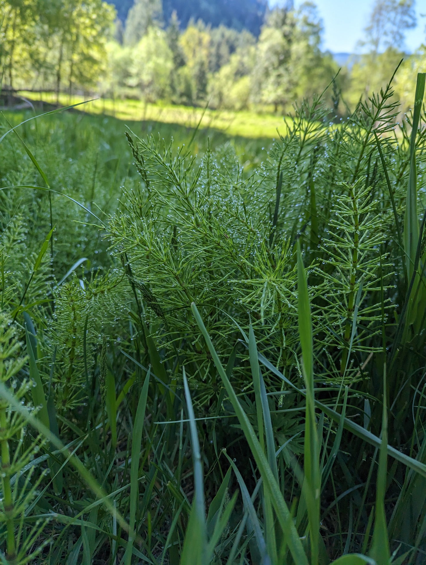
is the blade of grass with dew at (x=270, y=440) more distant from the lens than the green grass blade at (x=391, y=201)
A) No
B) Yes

A

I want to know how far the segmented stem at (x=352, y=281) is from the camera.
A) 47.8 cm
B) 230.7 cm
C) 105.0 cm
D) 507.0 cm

A

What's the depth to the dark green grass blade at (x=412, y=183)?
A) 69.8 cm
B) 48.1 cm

B

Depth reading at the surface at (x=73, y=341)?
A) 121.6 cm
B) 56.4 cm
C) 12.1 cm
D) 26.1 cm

B

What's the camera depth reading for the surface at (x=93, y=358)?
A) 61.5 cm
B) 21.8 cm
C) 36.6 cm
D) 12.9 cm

A

